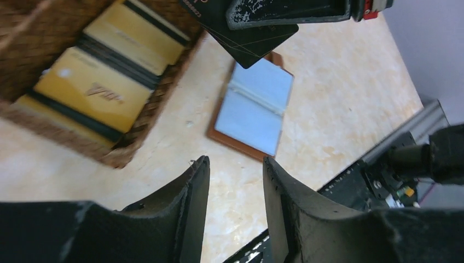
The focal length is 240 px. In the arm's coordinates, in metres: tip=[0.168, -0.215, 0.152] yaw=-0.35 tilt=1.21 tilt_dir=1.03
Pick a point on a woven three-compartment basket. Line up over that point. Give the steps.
Woven three-compartment basket: pixel (42, 24)
Spot straight below the gripper: (179, 179)
Error right in the image ≈ -0.132 m
Error up in the image ≈ 0.105 m
Image right, in the arm's axes = (cos(yaw), sin(yaw)) = (cos(-0.35), sin(-0.35)) = (0.939, -0.343)
Image up, in the arm's axes = (-sin(yaw), cos(yaw)) = (0.343, 0.939)
Move = error right · image right + error up · image up = -0.132 · (0.939, -0.343) + 0.105 · (0.343, 0.939) = (-0.088, 0.144) m
Goal = tip + move = (0.168, -0.215) + (-0.088, 0.144) = (0.080, -0.071) m
Distance to move = √((-0.088)² + 0.144²) = 0.169 m
Lined up to begin with (within 0.02 m)? 0.169 ≥ 0.02, so no
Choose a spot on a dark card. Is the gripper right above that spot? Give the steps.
Dark card: pixel (248, 43)
Spot straight below the gripper: (179, 179)
Error right in the image ≈ 0.012 m
Error up in the image ≈ 0.093 m
Image right, in the arm's axes = (cos(yaw), sin(yaw)) = (cos(-0.35), sin(-0.35)) = (0.939, -0.343)
Image up, in the arm's axes = (-sin(yaw), cos(yaw)) = (0.343, 0.939)
Move = error right · image right + error up · image up = 0.012 · (0.939, -0.343) + 0.093 · (0.343, 0.939) = (0.043, 0.083) m
Goal = tip + move = (0.168, -0.215) + (0.043, 0.083) = (0.211, -0.132) m
Distance to move = √(0.043² + 0.083²) = 0.093 m
Lined up (within 0.02 m)? 0.093 ≥ 0.02, so no
